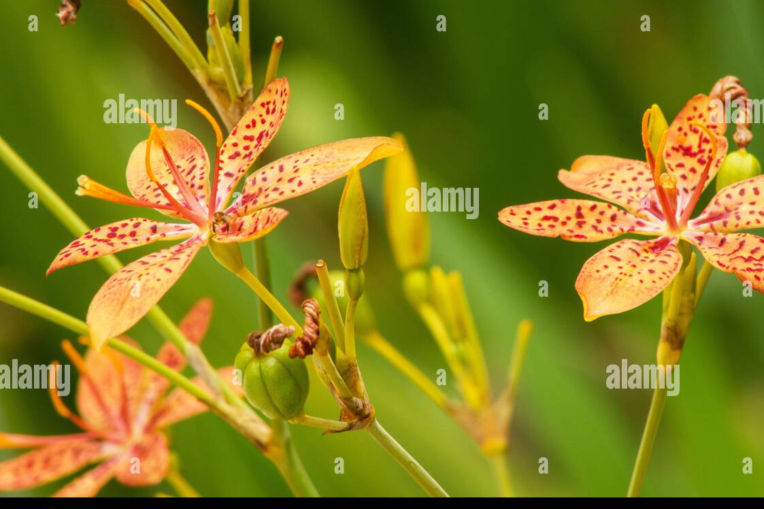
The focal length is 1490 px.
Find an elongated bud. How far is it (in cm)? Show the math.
Position in the image: (405, 211)
Edges: (396, 133), (412, 268)
Size in pixels = √((412 − 396)² + (268 − 133)²) = 136 px
True size ≈ 2.4 cm
Distance from the camera = focal length × true size ÷ size in pixels = 1490 × 2.4 ÷ 136 = 26.3 cm
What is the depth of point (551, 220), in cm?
20.8
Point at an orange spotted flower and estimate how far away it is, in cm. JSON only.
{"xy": [673, 214], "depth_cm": 21.8}
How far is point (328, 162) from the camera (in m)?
0.20
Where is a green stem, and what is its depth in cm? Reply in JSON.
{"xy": [244, 13], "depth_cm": 21.1}
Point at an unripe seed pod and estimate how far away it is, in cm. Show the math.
Position in the image: (273, 380)
Edges: (243, 343), (300, 414)
Size in pixels = √((300 − 243)² + (414 − 343)²) = 91 px
True size ≈ 1.2 cm
Distance from the camera = focal length × true size ÷ size in pixels = 1490 × 1.2 ÷ 91 = 19.6 cm
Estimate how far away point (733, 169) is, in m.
0.22
